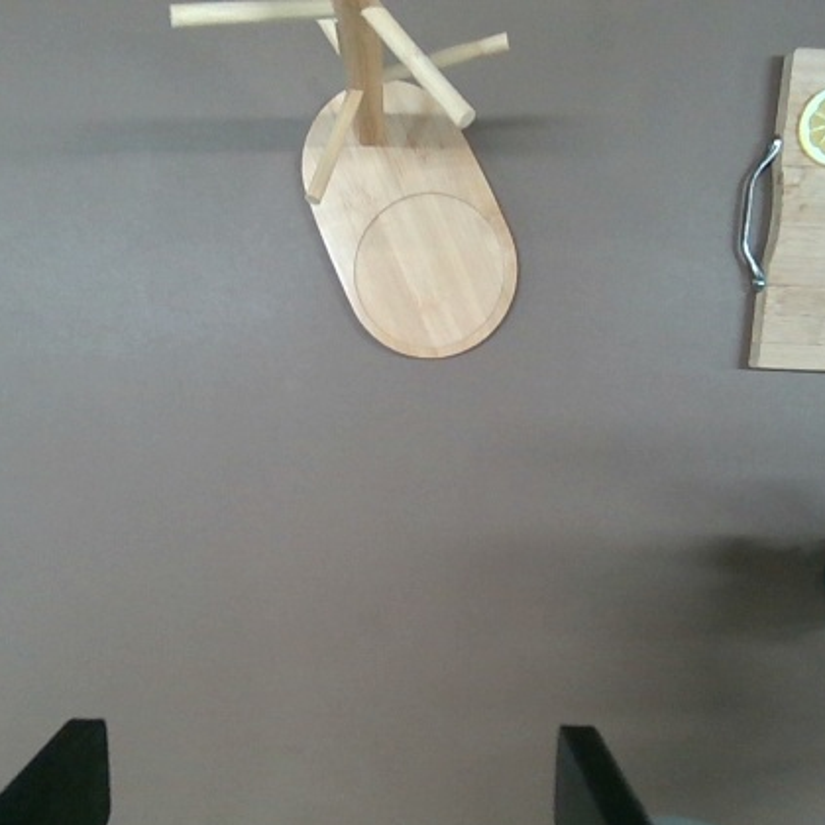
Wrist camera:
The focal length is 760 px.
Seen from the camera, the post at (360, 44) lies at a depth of 399 mm.
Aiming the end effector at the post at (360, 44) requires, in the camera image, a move up.
